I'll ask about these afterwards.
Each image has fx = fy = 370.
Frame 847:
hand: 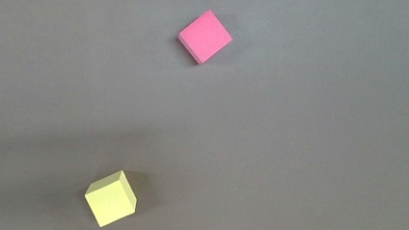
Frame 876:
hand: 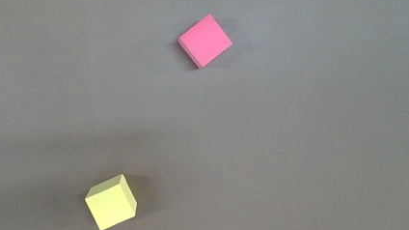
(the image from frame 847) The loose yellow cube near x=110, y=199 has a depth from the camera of 599 mm.
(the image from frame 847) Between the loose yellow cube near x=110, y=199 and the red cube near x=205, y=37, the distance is 297 mm.
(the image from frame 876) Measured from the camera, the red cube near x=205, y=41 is 578 mm away.
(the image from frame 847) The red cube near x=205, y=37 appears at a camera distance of 575 mm.
